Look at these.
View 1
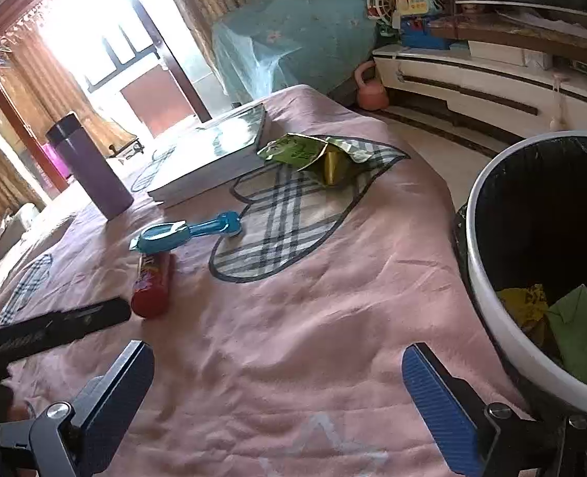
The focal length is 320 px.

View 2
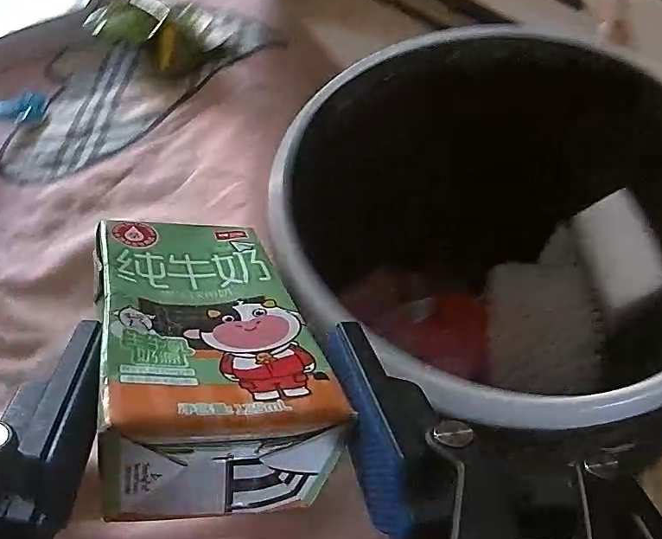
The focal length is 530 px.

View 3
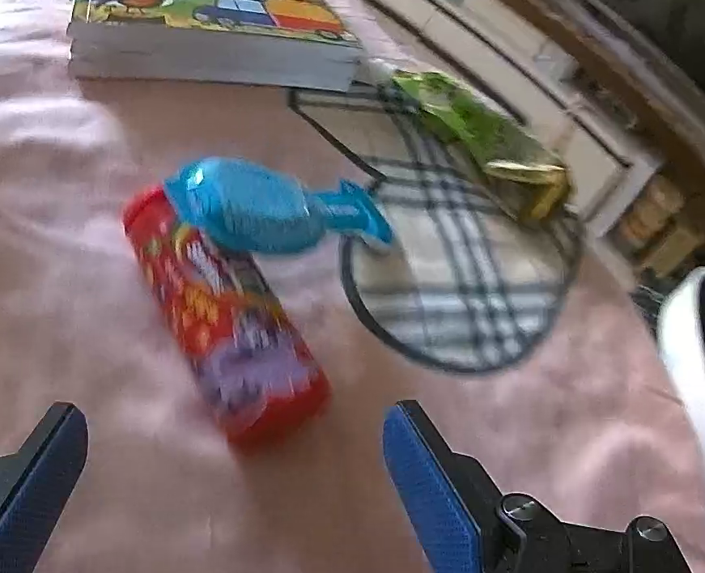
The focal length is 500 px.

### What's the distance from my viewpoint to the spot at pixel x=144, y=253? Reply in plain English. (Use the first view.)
Looking through the camera, the spot at pixel x=144, y=253 is about 0.263 meters away.

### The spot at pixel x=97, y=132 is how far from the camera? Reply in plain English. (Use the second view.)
The camera is separated from the spot at pixel x=97, y=132 by 0.280 meters.

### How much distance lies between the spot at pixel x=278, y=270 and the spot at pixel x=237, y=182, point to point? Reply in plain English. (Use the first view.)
The distance separating the spot at pixel x=278, y=270 and the spot at pixel x=237, y=182 is roughly 0.170 meters.

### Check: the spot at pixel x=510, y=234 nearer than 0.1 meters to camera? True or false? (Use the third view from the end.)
false

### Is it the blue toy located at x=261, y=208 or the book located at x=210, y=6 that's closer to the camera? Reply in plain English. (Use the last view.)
Between the book located at x=210, y=6 and the blue toy located at x=261, y=208, the nearer to the camera turns out to be the blue toy.

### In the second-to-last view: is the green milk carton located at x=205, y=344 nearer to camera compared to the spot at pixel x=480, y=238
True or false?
true

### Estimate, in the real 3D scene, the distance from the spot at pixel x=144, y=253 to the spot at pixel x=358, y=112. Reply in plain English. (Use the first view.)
A string stretched from the spot at pixel x=144, y=253 to the spot at pixel x=358, y=112 would measure 1.552 meters.

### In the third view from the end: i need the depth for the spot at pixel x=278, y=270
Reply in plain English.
The camera sees the spot at pixel x=278, y=270 at a depth of 0.226 meters.

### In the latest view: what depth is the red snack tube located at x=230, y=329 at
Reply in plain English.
In camera coordinates, the red snack tube located at x=230, y=329 has a depth of 0.134 meters.

